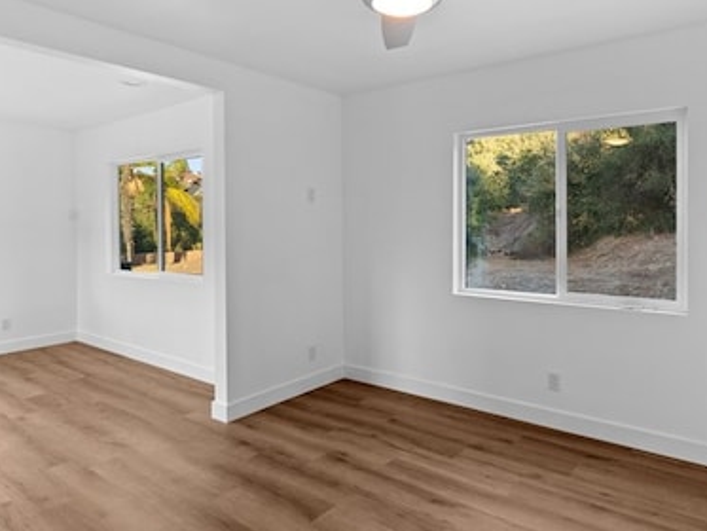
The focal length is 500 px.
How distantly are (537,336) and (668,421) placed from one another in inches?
34.6

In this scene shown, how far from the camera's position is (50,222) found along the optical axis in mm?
6014

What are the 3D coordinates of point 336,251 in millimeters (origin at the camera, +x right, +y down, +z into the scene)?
(-124, -144, 4444)

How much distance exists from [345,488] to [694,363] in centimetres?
204

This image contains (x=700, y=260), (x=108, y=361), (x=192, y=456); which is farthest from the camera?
(x=108, y=361)

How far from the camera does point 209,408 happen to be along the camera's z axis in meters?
3.98

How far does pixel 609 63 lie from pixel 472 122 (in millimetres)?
991

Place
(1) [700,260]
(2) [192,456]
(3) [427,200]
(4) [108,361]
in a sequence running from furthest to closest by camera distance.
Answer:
1. (4) [108,361]
2. (3) [427,200]
3. (2) [192,456]
4. (1) [700,260]

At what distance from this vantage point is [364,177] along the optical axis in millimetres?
4246

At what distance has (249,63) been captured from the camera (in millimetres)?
3483

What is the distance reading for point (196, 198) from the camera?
4.94 meters

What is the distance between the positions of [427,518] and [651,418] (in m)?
1.52

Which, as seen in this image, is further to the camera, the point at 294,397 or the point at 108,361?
the point at 108,361

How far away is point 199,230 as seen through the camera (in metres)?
4.93

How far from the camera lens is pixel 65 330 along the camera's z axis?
6179mm

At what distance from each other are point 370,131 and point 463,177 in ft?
3.04

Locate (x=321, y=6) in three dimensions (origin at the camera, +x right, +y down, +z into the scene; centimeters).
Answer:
(-15, -131, 246)

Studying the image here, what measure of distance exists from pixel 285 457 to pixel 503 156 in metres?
2.45

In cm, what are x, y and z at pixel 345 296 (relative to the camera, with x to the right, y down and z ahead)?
(-4, 25, 450)

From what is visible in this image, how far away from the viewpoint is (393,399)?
3998 mm

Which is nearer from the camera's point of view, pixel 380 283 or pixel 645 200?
pixel 645 200

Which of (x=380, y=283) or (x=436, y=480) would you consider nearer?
(x=436, y=480)

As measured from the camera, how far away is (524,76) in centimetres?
323
